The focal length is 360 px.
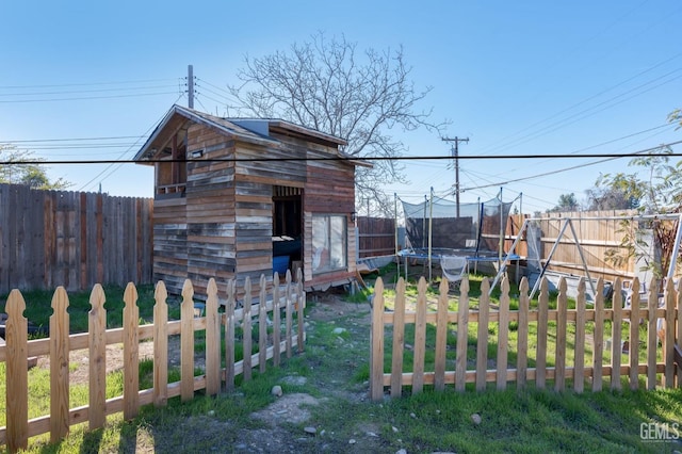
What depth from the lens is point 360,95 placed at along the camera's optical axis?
18.0m

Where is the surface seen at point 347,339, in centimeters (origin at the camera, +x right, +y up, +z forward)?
(10, -166, 529)

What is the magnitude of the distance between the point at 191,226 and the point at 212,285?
5.11 m

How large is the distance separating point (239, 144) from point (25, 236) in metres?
4.57

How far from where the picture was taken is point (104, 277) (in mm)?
8078

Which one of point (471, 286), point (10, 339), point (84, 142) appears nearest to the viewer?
point (10, 339)

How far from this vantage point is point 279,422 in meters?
2.61

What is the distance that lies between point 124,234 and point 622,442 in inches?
367

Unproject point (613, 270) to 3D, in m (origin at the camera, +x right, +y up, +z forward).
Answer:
(6.18, -0.98, 8.16)

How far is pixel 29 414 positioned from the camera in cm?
272

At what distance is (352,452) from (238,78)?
18239 millimetres

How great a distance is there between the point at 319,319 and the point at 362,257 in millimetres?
7450

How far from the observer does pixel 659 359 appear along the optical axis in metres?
4.43

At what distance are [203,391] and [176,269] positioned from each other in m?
5.65

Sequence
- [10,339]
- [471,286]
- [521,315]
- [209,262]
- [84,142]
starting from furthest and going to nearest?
[84,142]
[471,286]
[209,262]
[521,315]
[10,339]

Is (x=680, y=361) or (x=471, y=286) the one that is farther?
(x=471, y=286)

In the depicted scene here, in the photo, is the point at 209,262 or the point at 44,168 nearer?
the point at 209,262

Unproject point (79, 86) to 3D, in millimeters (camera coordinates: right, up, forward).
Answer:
(-12715, 6811, 17453)

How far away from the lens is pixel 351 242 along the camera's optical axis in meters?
9.38

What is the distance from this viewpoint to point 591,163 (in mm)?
9547

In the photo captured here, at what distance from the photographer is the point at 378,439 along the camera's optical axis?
7.89 ft

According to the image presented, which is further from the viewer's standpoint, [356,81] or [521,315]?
[356,81]

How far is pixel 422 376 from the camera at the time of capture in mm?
3057
